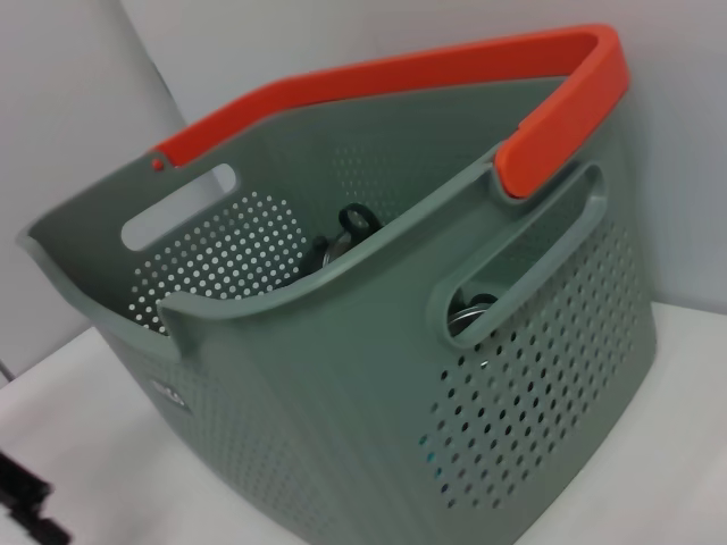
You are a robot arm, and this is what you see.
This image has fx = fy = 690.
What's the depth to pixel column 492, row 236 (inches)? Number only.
10.7
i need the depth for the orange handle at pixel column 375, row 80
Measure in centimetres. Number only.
50.0
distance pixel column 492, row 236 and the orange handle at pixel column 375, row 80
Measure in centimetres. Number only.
26.4
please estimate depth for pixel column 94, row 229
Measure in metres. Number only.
0.512
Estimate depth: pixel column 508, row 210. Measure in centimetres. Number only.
27.3
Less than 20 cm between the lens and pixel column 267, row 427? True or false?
False.
